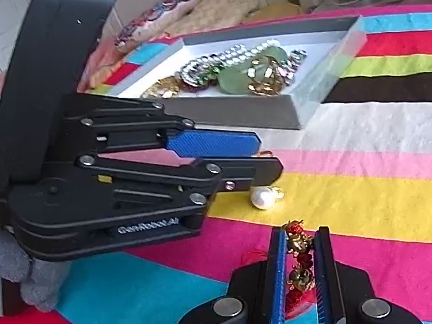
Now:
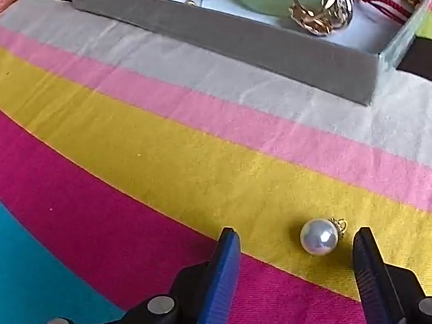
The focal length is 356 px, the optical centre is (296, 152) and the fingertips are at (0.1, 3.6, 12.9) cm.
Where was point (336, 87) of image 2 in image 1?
[279, 124]
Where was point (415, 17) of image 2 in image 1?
[324, 62]
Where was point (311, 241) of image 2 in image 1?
[259, 201]
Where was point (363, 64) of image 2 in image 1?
[286, 103]
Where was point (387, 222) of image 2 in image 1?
[308, 185]
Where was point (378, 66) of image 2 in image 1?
[294, 101]
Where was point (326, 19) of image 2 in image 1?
[273, 85]
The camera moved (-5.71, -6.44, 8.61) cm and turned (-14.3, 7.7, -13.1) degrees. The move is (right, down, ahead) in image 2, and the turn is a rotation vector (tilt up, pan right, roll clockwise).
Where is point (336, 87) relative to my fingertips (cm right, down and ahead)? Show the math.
In image 1: (279, 124)
Lens distortion: small
Corrected for the turn = (279, 124) rotated by (14.3, -7.7, 13.1) degrees = (246, 21)
Parallax in x = 246 - 336 = -90 px
Pixels from centre = 246 - 296 = -50 px
Depth = (focal length * move right - pixels from centre * move ahead) / parallax = (356 * (-5.71) - (-50) * 8.61) / (-90) = (-2032.76 - (-430.5)) / (-90) = -1602.26 / (-90) = 17.8 cm
Right of the camera = (x - centre x) * depth / focal length = (336 - 296) * 17.8 / 356 = 2.0 cm
Down from the camera = (y - centre y) * depth / focal length = (87 - 152) * 17.8 / 356 = -3.2 cm
From the fingertips = (right, down, depth) - fingertips = (2.0, -3.2, 17.8) - (0.1, 3.6, 12.9) = (1.9, -6.8, 4.9) cm
Is that point where the fingertips would close? no
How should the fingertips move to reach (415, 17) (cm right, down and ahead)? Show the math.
In image 1: (324, 62)
Lens distortion: too large to triangulate
Depth by eye ≈ 17.3 cm
Right of the camera ≈ 6.3 cm
Down from the camera ≈ -7.2 cm
From the fingertips = (right, down, depth) - fingertips = (6.3, -7.2, 17.3) - (0.1, 3.6, 12.9) = (6.2, -10.8, 4.4) cm
Is that point where the fingertips would close? no
